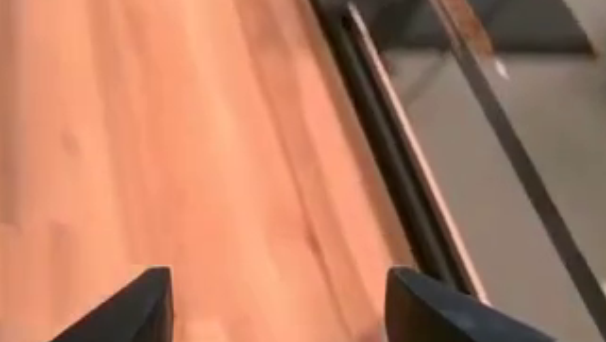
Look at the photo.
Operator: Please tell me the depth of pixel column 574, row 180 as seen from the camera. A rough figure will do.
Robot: Around 74 inches
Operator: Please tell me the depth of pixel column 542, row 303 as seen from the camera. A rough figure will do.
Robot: Around 62 inches
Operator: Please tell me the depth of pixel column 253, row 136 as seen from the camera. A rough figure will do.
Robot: Around 17 inches
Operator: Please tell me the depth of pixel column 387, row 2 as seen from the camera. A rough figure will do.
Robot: Around 21 inches
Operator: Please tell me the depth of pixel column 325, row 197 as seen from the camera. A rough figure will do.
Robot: Around 16 inches
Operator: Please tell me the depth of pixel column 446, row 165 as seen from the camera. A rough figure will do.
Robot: Around 68 inches
